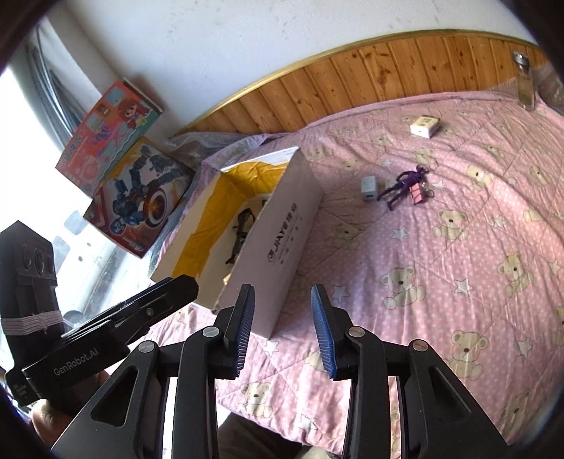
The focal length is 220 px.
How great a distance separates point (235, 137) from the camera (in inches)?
31.84

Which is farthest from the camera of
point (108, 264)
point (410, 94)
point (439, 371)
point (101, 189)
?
point (108, 264)

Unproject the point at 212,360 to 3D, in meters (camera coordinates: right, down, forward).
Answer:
(-0.024, 0.046, 0.067)

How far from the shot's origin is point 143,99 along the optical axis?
0.693 metres

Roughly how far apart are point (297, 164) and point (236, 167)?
0.174 meters

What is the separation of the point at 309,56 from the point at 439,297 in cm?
69.4

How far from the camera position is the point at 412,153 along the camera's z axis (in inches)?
14.76

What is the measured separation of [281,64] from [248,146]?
1.147 ft

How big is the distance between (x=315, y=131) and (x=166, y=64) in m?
0.671

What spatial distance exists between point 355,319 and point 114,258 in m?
4.748

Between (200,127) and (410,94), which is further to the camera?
(200,127)

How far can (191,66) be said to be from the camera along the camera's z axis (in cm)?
59.6

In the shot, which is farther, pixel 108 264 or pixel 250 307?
pixel 108 264

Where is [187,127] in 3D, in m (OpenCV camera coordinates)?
(-0.422, -0.490, 0.850)

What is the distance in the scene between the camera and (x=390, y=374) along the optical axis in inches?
2.50

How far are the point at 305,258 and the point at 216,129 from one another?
738 millimetres

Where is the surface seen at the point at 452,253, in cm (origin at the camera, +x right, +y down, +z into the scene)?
(23.7, 2.7, 22.8)

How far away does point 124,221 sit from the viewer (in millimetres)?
698

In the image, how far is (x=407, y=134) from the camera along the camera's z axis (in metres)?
0.415

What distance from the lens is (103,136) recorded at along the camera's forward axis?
0.629 m

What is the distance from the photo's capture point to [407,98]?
485 mm

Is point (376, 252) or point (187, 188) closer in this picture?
point (376, 252)

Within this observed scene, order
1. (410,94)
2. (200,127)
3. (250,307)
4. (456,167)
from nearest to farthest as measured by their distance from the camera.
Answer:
(250,307) → (456,167) → (410,94) → (200,127)
